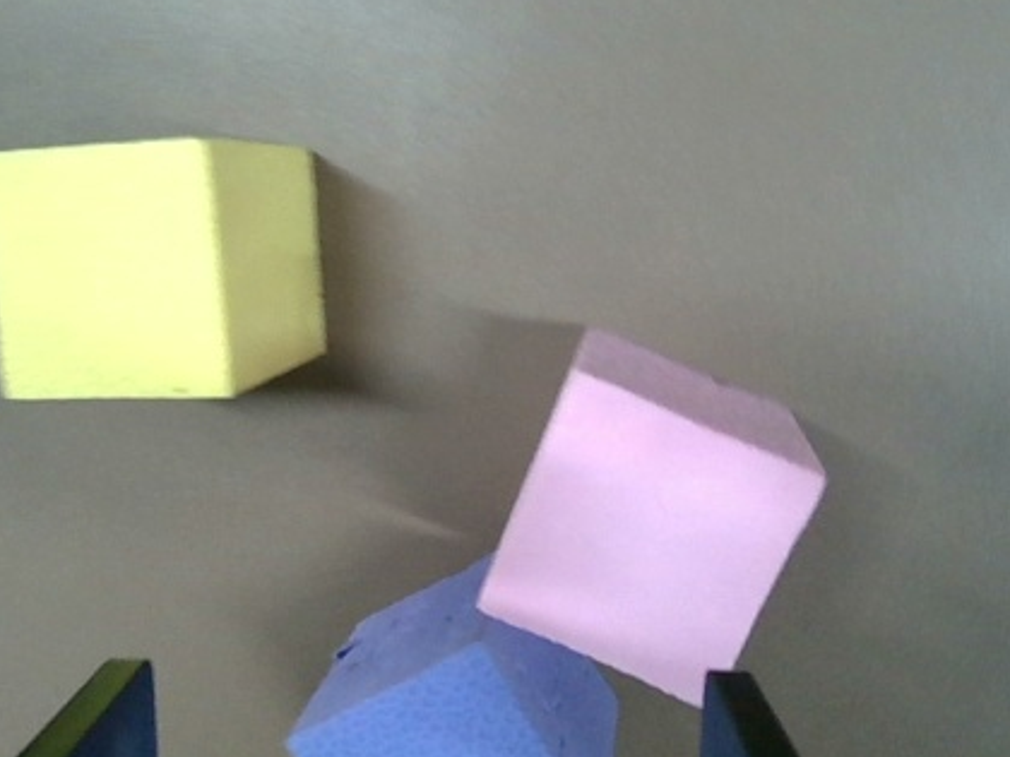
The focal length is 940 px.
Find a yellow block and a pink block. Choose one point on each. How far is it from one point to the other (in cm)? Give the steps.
Yellow block: at (152, 270), depth ≈ 21.3 cm
Pink block: at (669, 493), depth ≈ 20.8 cm
Offset in the image plane ≈ 12.8 cm
Depth offset = 21.3 - 20.8 = 0.5 cm
Distance = √(offset in the image plane² + depth offset²) = √(12.8² + 0.5²) = 12.8 cm
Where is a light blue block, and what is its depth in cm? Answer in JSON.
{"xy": [450, 738], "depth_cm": 22.5}
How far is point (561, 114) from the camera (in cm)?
25.3
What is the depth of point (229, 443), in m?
0.288
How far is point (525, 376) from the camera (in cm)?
26.9
